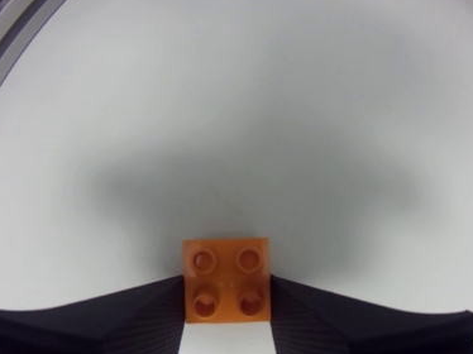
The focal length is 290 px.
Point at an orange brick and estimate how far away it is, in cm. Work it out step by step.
Pixel: (225, 278)
Endpoints: (225, 239), (227, 321)
Size in the image = sqrt((227 - 225)^2 + (321 - 239)^2) = 82 px
True size: about 3.0 cm
Depth = focal length * true size / size in the image = 290 * 3.0 / 82 = 10.6 cm
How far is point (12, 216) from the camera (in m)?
0.12
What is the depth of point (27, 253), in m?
0.12
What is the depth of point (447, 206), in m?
0.13
